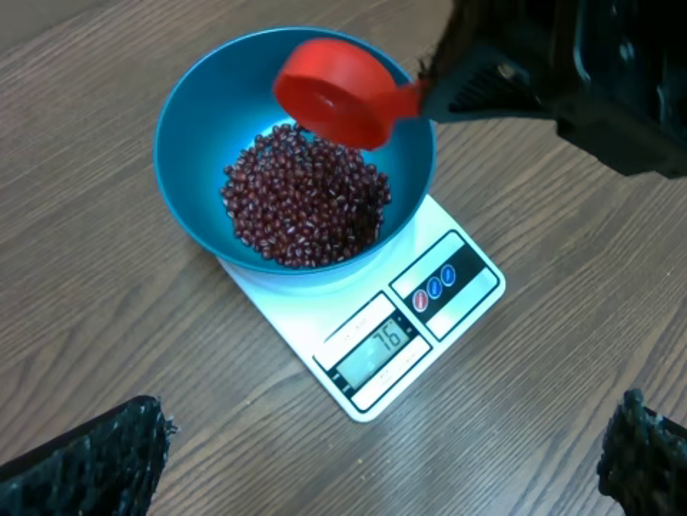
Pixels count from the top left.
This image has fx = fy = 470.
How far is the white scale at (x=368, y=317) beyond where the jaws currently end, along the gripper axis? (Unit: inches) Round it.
8
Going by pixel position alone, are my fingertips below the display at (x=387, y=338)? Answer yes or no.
Yes
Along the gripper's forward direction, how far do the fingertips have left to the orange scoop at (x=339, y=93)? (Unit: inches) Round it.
6
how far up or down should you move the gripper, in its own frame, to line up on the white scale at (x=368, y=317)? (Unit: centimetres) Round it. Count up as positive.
-11
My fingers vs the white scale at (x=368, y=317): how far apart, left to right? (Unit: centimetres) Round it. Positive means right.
-2
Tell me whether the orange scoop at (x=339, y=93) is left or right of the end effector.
left
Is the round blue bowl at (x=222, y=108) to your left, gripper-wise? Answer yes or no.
Yes
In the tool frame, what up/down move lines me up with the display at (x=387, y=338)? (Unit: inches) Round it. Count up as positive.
-5
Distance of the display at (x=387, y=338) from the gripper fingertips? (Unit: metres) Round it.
0.23
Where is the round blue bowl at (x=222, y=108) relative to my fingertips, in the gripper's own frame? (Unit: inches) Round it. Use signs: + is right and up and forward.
-5, 1, 10
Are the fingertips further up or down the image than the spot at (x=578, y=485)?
Up
